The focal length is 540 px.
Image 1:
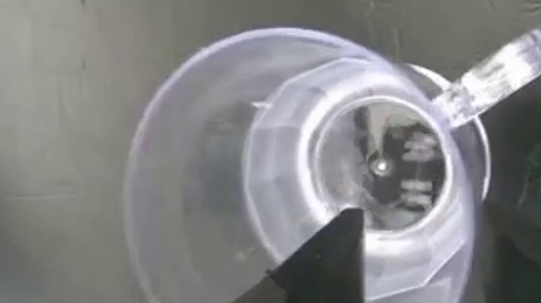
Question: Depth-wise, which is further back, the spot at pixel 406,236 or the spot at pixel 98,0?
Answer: The spot at pixel 98,0

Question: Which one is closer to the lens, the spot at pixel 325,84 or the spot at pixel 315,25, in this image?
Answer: The spot at pixel 325,84

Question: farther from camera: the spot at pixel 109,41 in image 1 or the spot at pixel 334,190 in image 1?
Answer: The spot at pixel 109,41 in image 1

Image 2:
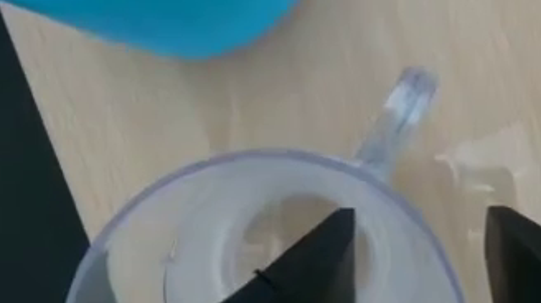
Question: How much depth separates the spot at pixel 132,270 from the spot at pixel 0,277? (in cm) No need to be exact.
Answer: 10 cm

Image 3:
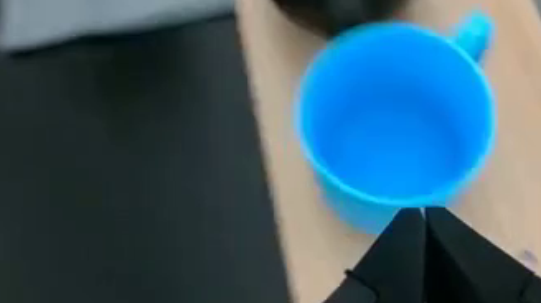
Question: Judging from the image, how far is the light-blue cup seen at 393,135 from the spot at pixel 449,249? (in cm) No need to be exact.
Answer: 22 cm

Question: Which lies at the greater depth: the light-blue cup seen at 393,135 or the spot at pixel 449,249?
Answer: The light-blue cup seen at 393,135

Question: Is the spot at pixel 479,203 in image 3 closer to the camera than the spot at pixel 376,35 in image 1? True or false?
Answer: False

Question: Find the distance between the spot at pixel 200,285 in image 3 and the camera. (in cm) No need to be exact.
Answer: 46 cm

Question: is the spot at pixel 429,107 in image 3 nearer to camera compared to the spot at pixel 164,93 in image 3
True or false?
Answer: True

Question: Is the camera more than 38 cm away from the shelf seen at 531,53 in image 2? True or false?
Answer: False

